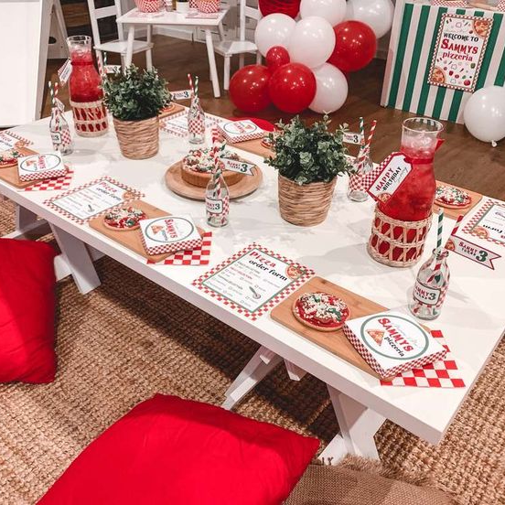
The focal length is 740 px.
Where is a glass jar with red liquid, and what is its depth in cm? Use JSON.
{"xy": [86, 89], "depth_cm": 204.6}
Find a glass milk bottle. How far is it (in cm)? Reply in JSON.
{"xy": [431, 286], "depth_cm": 134.6}
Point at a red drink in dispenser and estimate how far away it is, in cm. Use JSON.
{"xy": [409, 198], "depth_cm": 141.4}
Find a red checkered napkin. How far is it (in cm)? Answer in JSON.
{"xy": [430, 372], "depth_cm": 127.7}
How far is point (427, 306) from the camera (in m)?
1.372
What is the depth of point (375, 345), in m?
1.294
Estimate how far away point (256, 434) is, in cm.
140.1
